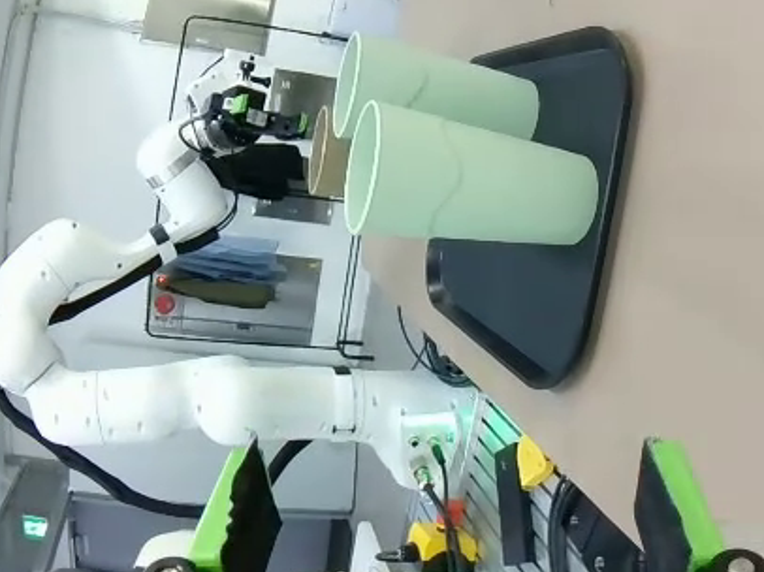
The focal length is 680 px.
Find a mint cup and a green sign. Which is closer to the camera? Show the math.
Mint cup: pixel (384, 72), depth ≈ 49.2 cm
Green sign: pixel (32, 524), depth ≈ 373.0 cm
Comparison: 49.2 < 373.0
Closer: mint cup
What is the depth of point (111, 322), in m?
4.129
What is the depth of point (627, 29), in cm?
43.7
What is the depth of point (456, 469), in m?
0.955
